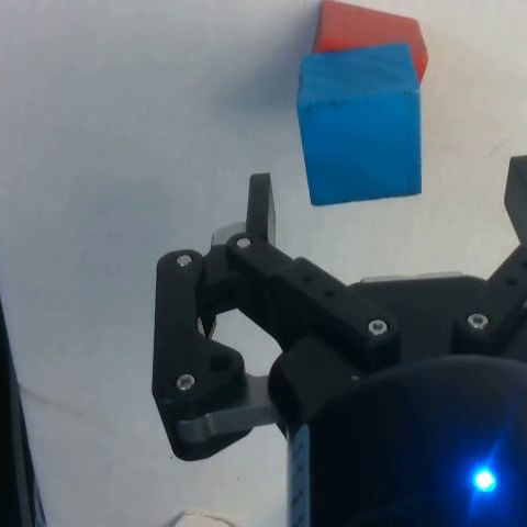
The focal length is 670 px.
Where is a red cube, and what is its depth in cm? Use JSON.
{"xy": [370, 33], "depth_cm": 31.2}
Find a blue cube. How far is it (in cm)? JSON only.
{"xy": [359, 123], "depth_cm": 24.7}
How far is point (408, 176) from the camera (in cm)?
25.9
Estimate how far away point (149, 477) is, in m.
0.610
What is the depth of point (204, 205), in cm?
41.7
